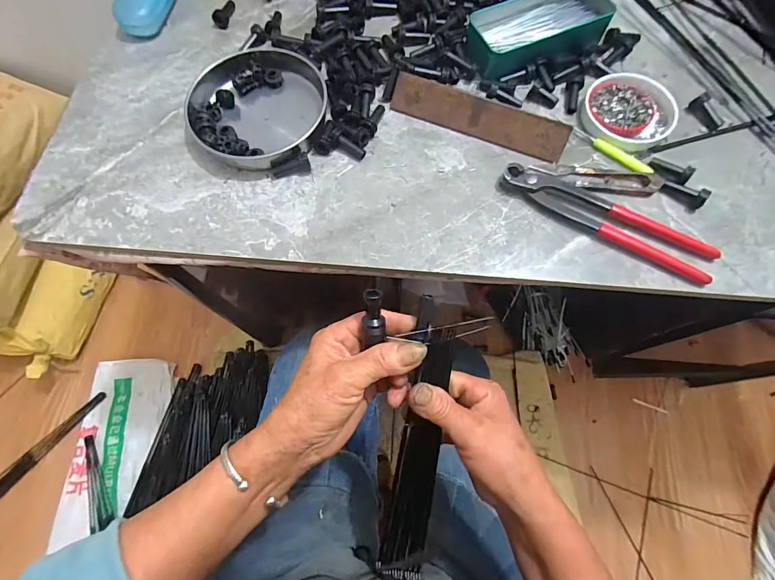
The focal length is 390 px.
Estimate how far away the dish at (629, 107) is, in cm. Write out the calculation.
Edge pixels: (578, 112), (679, 112)
Real size parallel to the image plane ≈ 10.2 cm
Apparent size = 679 - 578 = 101 px
Distance from the camera = focal length · real size / apparent size = 390 · 10.2 / 101 = 39.4 cm
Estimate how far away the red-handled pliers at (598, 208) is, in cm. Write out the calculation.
Edge pixels: (505, 168), (712, 280)
Real size parallel to the image plane ≈ 21.5 cm
Apparent size = √((712 - 505)² + (280 - 168)²) = 235 px
Distance from the camera = focal length · real size / apparent size = 390 · 21.5 / 235 = 35.7 cm
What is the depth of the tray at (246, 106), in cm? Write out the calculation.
Edge pixels: (184, 109), (326, 109)
Real size parallel to the image plane ≈ 14.8 cm
Apparent size = 326 - 184 = 142 px
Distance from the camera = focal length · real size / apparent size = 390 · 14.8 / 142 = 40.6 cm
